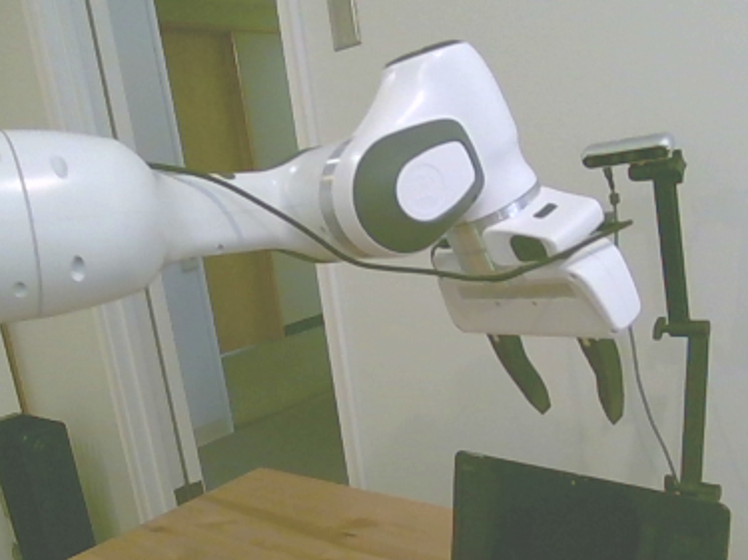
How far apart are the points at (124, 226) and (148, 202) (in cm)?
2.7
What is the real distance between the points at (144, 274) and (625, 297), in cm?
35.4
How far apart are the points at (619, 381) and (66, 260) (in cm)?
45.7
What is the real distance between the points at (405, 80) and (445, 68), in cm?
3.0
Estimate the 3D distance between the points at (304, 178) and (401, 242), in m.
0.103
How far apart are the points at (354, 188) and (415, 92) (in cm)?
9.0
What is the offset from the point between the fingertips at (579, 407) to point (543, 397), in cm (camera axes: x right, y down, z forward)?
-2.7, -0.9, 2.9
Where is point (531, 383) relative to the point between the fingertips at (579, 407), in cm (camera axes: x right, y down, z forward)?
-4.1, -2.2, 1.8
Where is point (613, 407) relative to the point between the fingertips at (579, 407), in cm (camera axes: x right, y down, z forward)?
1.7, -0.2, -4.9
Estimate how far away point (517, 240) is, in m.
0.604
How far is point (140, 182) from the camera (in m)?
0.464
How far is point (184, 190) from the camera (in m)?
0.578
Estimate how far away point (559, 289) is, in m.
0.632
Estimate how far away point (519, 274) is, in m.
0.646
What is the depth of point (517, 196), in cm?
61.6
